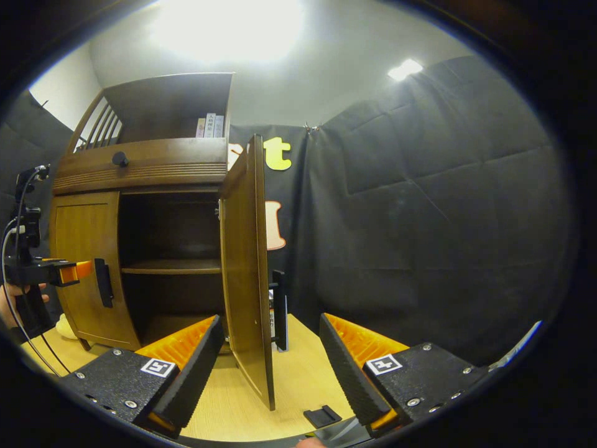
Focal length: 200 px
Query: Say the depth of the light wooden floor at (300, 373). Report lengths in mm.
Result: 439 mm
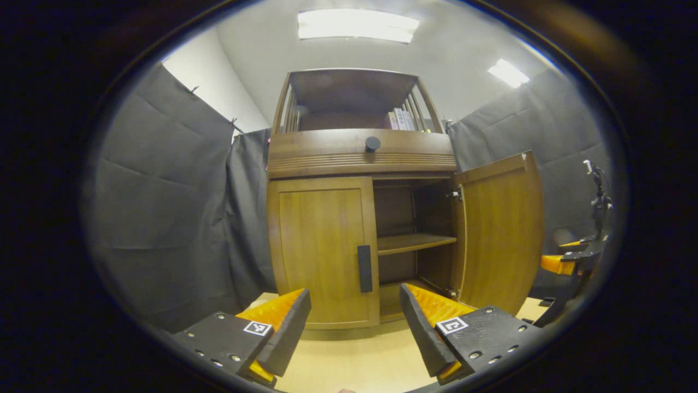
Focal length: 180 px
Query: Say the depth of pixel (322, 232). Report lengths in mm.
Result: 291 mm
